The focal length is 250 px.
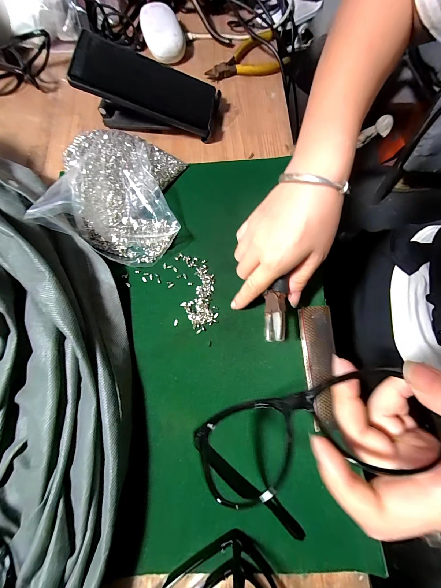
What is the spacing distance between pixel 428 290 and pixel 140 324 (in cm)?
32.1

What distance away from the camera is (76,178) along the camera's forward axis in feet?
0.960

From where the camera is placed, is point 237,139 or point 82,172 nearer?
point 82,172

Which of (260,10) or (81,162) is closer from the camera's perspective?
(81,162)

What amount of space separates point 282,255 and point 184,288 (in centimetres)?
12.5

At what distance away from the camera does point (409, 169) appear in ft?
3.110

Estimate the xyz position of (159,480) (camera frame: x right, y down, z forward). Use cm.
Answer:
(-5.7, 17.4, 23.6)

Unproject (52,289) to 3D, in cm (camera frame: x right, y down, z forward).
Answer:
(-14.8, -0.4, 22.4)

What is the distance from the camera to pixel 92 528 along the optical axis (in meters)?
0.208

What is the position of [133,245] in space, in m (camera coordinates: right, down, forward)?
(-0.103, -0.058, 0.300)

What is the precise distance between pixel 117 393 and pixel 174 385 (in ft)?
0.177

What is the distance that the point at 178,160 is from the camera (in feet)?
1.060

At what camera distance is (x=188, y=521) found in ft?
0.734

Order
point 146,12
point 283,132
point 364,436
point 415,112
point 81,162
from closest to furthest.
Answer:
point 364,436
point 81,162
point 283,132
point 146,12
point 415,112

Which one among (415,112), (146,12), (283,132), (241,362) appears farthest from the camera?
(415,112)

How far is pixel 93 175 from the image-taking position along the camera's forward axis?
297mm

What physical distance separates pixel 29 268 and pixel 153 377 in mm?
154

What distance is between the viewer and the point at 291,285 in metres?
0.236

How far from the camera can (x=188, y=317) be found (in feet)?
0.904

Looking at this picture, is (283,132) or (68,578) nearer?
(68,578)

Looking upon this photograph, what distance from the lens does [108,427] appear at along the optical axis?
21.8cm

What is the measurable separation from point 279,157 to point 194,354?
0.267m

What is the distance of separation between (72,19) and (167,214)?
13.75 inches
